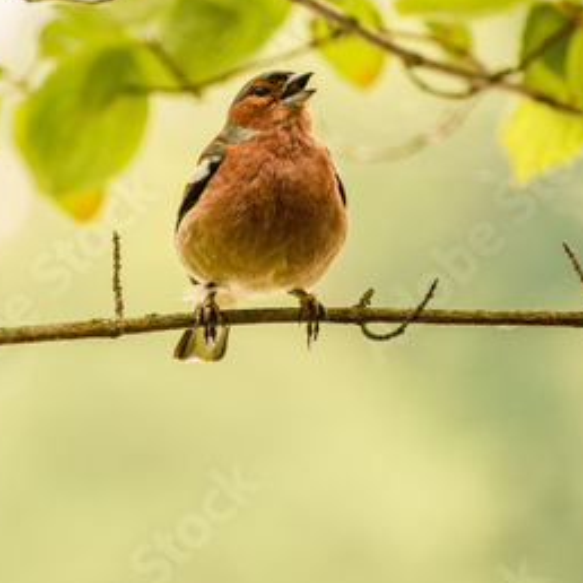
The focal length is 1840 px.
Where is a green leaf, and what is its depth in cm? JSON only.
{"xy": [82, 125], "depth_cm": 71.0}
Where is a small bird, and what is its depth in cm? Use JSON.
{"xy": [258, 211], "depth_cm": 79.7}
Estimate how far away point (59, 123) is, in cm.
71.0
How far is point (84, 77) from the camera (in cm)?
71.0
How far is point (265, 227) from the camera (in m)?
0.788
